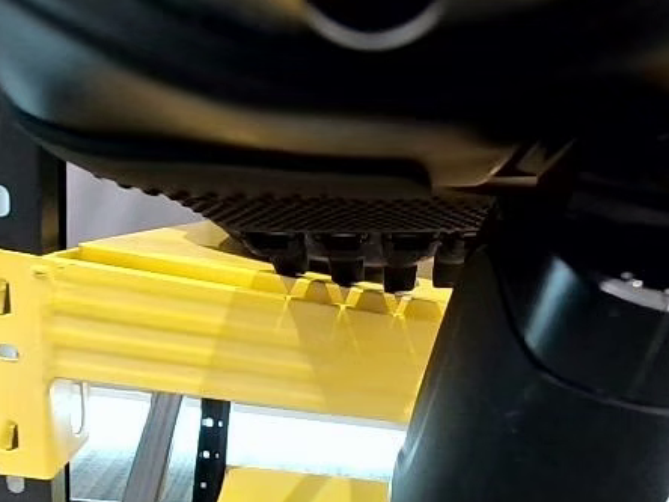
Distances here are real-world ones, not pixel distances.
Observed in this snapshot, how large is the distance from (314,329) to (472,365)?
4.99 inches

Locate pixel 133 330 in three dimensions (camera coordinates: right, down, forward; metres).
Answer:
(-0.081, 0.033, 0.192)

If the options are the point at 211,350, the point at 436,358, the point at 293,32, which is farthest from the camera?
the point at 211,350

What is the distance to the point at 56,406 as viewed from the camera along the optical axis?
0.684 feet

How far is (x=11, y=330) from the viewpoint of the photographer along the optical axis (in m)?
0.196

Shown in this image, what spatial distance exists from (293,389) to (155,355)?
58 mm

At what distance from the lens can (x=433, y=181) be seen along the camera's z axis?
0.211 ft

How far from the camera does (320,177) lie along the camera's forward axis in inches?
2.60

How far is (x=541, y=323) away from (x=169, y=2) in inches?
2.06

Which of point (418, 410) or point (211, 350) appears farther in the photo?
point (211, 350)

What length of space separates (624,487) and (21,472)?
0.828 ft

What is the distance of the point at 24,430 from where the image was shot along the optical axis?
8.15 inches

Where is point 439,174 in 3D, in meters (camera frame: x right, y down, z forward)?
(0.014, -0.010, 0.063)

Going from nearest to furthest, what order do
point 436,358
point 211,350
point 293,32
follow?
1. point 293,32
2. point 436,358
3. point 211,350

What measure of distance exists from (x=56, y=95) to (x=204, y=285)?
0.438ft

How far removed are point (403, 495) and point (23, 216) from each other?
18.5cm

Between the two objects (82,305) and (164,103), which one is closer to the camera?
(164,103)

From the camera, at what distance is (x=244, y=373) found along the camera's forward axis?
0.627ft

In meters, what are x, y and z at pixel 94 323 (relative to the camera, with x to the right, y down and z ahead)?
(-0.096, 0.030, 0.193)

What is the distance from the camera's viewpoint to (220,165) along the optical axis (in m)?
0.065

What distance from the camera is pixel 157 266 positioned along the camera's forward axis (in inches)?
7.79

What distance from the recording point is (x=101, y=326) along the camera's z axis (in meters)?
0.193

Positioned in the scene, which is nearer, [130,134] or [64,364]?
[130,134]
